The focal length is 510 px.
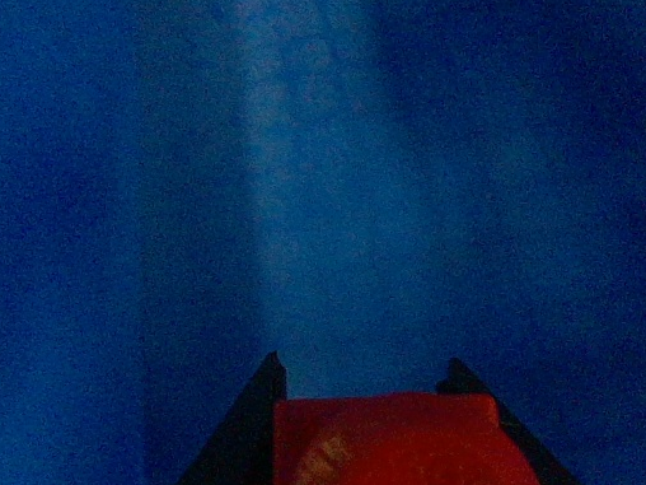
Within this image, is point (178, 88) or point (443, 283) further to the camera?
point (178, 88)

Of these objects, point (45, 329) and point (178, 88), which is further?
point (178, 88)

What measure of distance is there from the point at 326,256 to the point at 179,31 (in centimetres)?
17.0

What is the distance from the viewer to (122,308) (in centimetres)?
22.7

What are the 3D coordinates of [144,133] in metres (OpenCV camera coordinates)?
(-0.100, -0.061, 0.282)

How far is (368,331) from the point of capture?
0.241m

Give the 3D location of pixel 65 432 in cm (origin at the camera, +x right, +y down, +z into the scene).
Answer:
(-8.3, 6.1, 15.9)

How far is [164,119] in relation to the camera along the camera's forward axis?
0.286m

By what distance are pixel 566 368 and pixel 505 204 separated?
8.6 centimetres

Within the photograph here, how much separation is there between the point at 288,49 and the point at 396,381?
0.202 m

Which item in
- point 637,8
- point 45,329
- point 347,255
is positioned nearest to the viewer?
point 45,329

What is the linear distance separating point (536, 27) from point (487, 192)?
0.114m

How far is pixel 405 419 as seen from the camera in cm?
6.5

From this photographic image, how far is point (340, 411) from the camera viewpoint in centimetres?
7.2

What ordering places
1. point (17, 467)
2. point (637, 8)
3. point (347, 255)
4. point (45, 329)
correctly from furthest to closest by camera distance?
point (637, 8) → point (347, 255) → point (45, 329) → point (17, 467)

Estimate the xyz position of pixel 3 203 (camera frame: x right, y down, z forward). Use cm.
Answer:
(-10.2, -1.3, 16.0)

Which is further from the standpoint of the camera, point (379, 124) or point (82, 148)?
point (379, 124)

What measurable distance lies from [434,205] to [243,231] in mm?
100

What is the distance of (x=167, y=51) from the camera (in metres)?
0.302

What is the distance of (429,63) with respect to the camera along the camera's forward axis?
0.296 m

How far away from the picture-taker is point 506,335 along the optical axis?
0.237 m

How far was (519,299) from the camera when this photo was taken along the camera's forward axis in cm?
24.3

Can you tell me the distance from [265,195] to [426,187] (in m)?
0.085
